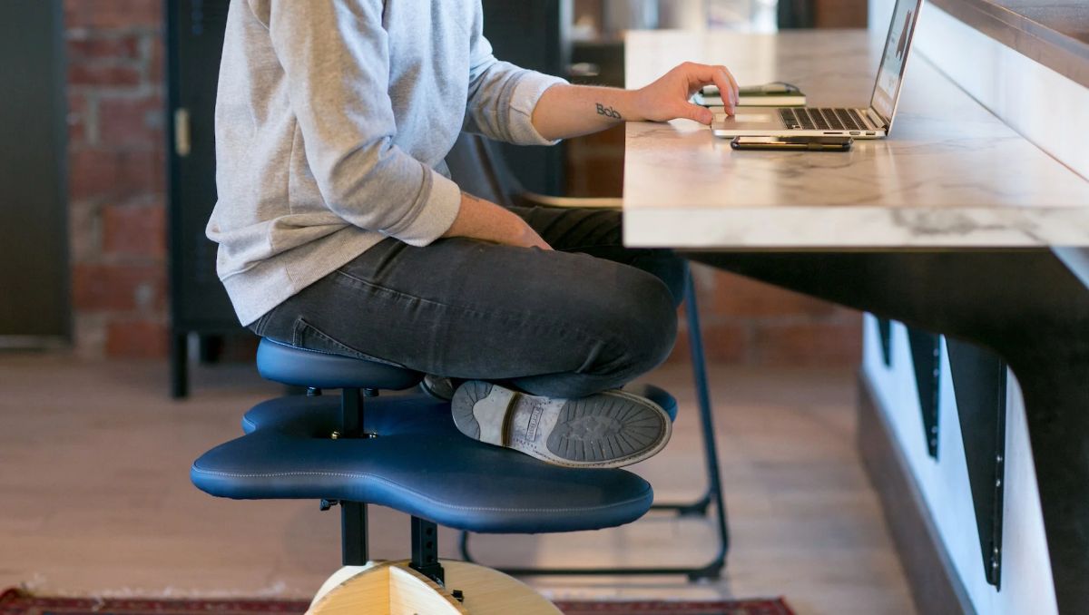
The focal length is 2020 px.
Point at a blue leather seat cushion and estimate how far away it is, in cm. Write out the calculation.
Pixel: (413, 470)
Endpoints: (201, 457), (648, 502)
Size in the image = √((648 − 201)² + (502 − 457)²) = 449 px
Real size ≈ 53.9 cm
Distance from the camera = focal length × real size / size in the image = 2020 × 53.9 / 449 = 242.5 cm
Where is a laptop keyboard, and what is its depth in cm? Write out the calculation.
Pixel: (822, 119)
Endpoints: (779, 115), (871, 129)
Size in the image = √((871 − 779)² + (129 − 115)²) = 93 px
Real size ≈ 12.7 cm
Distance from the camera = focal length × real size / size in the image = 2020 × 12.7 / 93 = 275.8 cm
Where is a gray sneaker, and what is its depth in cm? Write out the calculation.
Pixel: (564, 424)
Endpoints: (453, 412), (669, 437)
Size in the image = √((669 − 453)² + (437 − 412)²) = 217 px
Real size ≈ 26.3 cm
Distance from the camera = focal length × real size / size in the image = 2020 × 26.3 / 217 = 244.8 cm
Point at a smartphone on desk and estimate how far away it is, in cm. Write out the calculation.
Pixel: (793, 143)
Endpoints: (730, 142), (853, 143)
Size in the image = √((853 − 730)² + (143 − 142)²) = 123 px
Real size ≈ 15.3 cm
Distance from the camera = focal length × real size / size in the image = 2020 × 15.3 / 123 = 251.3 cm
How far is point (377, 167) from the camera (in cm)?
240.4
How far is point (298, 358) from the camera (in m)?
2.506
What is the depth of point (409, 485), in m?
2.373
